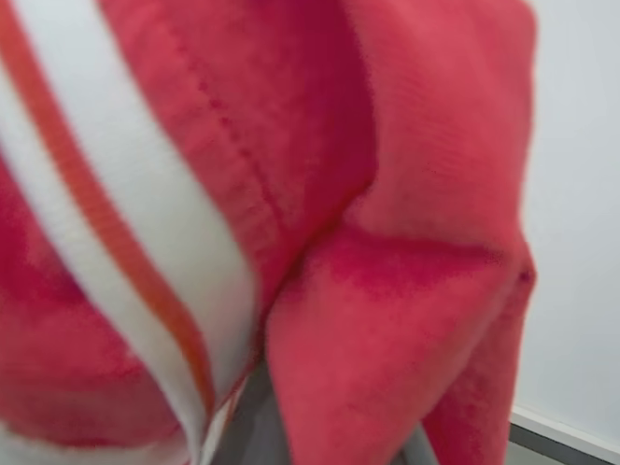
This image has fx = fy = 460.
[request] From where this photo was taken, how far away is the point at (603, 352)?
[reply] Somewhere near 544 mm.
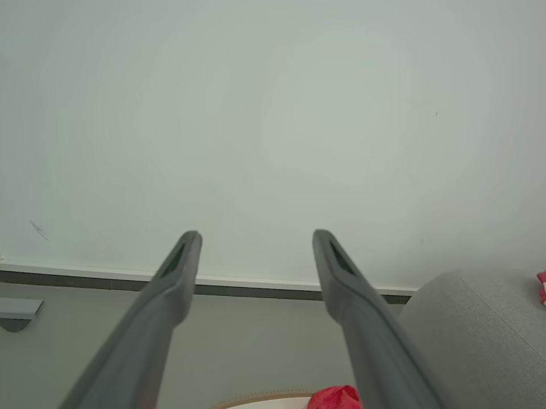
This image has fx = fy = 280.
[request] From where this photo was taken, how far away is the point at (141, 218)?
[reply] Somewhere near 640 mm.
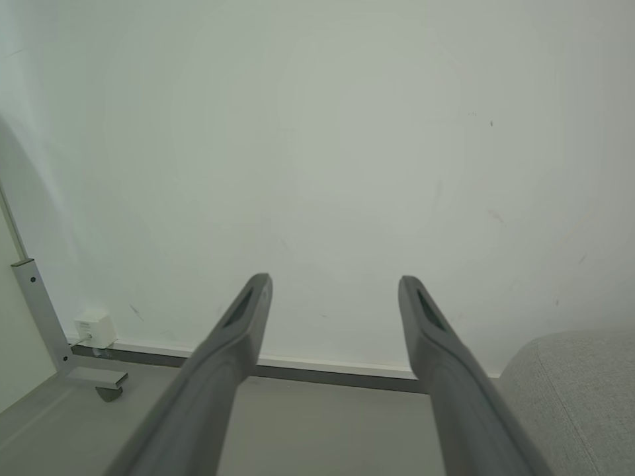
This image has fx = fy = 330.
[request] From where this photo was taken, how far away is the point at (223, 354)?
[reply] Somewhere near 77 mm.
